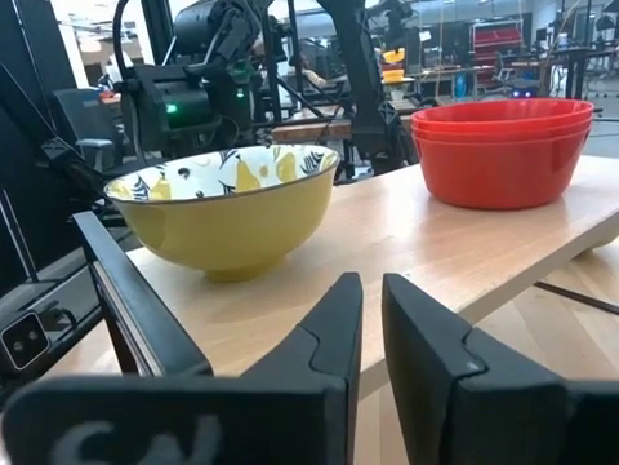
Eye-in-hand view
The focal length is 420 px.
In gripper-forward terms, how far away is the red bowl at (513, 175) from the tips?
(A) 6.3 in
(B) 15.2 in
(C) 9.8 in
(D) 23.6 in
A
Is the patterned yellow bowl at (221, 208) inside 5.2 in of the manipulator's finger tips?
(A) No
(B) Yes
B
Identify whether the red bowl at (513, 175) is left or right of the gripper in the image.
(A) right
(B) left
A
